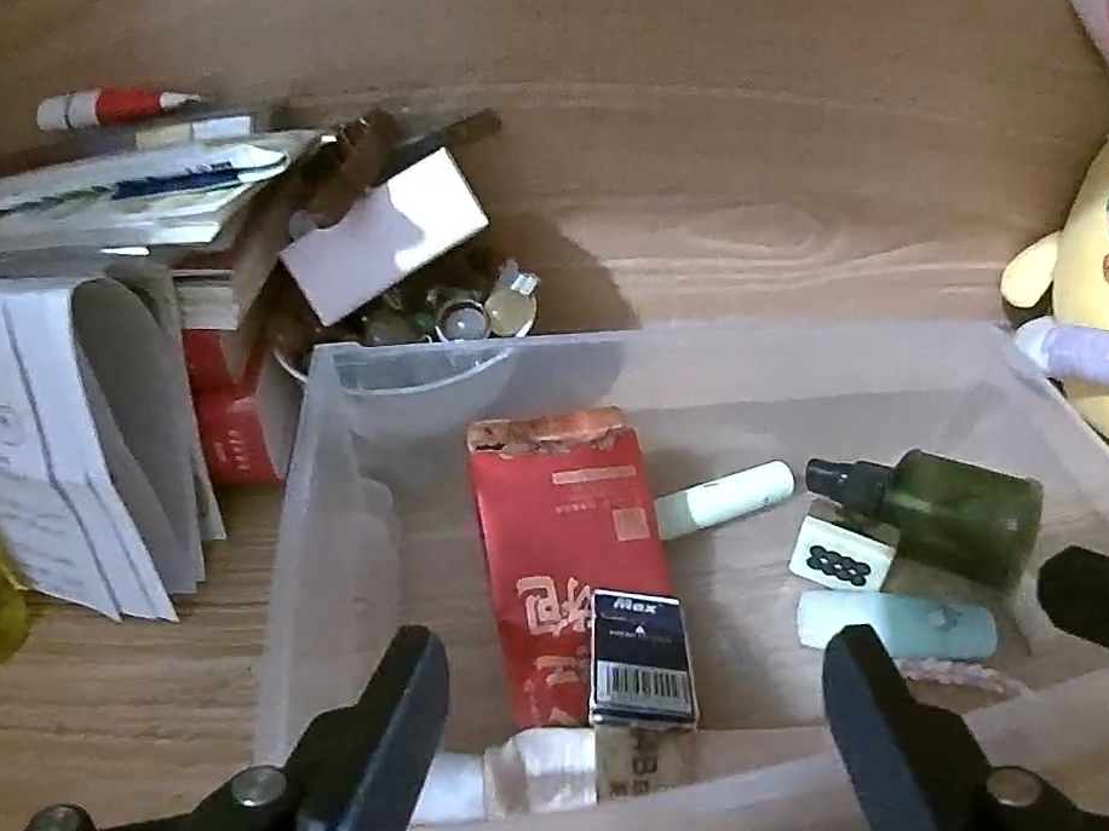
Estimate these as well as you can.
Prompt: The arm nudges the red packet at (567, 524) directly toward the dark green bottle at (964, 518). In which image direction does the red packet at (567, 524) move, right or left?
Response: right

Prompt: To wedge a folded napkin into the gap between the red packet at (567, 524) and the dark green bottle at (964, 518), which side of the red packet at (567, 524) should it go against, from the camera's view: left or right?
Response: right

